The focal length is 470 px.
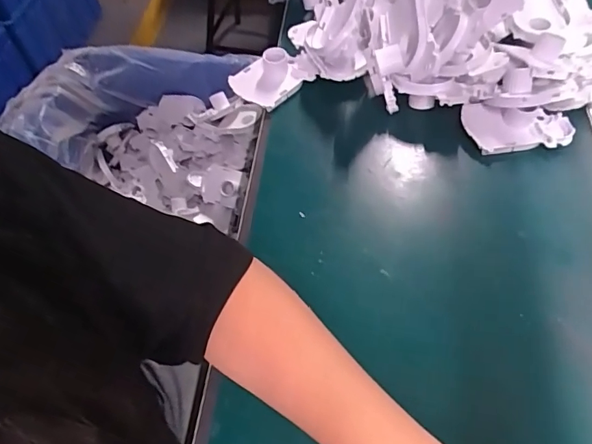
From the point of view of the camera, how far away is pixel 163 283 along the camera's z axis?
0.304m

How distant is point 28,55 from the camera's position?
132.9 cm

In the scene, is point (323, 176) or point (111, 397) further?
point (323, 176)

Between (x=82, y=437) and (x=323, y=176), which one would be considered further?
(x=323, y=176)

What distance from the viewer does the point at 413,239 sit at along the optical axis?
1.412ft

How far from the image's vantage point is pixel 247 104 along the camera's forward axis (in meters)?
0.780

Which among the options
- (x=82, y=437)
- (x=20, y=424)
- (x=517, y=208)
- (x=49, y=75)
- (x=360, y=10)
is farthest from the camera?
(x=49, y=75)

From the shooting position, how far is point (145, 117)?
87.3cm

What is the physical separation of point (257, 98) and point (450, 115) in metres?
0.205

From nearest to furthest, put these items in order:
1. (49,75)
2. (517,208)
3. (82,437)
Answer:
(82,437) → (517,208) → (49,75)

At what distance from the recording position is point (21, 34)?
4.300 feet

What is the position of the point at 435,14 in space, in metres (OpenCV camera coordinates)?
(0.154, -0.229, 0.518)

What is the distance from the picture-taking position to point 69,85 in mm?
755

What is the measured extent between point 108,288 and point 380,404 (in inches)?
6.77

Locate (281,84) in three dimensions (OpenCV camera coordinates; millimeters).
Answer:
(-16, -155, 530)

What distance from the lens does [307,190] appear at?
0.462 m

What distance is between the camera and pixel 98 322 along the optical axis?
0.824 feet

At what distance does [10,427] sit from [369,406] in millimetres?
184

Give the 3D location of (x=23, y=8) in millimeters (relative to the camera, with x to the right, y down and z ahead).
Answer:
(-746, -586, 1288)

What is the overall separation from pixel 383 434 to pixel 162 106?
73.5 cm

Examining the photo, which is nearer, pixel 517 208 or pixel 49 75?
pixel 517 208

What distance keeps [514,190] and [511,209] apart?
0.024m

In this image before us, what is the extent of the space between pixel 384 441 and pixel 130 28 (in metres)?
1.727
